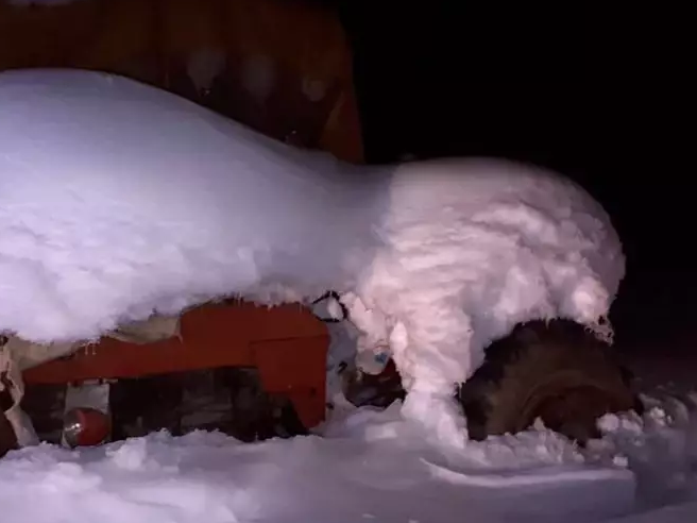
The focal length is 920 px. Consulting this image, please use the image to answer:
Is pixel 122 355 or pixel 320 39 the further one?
pixel 320 39

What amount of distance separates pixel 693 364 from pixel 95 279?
14.0ft

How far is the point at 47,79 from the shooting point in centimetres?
314

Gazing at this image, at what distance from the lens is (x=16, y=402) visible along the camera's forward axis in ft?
9.92

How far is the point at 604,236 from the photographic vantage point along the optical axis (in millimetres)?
3667

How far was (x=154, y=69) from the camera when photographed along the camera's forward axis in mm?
4883

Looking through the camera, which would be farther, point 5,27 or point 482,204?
point 5,27

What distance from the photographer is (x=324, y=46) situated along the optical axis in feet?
16.4

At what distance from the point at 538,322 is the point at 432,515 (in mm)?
1036

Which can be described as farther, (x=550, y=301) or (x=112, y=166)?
(x=550, y=301)

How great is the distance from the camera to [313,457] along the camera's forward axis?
2.95 meters

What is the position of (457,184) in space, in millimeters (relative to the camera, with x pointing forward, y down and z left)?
(3543, -291, -412)

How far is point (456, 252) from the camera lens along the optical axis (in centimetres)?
331

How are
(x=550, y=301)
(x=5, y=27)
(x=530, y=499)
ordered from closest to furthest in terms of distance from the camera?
(x=530, y=499)
(x=550, y=301)
(x=5, y=27)

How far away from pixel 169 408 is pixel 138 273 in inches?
28.4

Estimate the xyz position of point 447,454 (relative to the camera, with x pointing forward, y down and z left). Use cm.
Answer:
(305, 64, -33)

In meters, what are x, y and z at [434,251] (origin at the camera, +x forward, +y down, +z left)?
(3.31, -0.04, -0.30)

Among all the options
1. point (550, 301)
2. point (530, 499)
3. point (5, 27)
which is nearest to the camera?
point (530, 499)

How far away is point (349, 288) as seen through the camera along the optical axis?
3299 millimetres

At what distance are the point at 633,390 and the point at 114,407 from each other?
204 centimetres

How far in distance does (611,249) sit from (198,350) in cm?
167

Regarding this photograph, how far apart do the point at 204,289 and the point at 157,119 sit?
0.61 metres

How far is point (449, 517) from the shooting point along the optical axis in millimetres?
2658
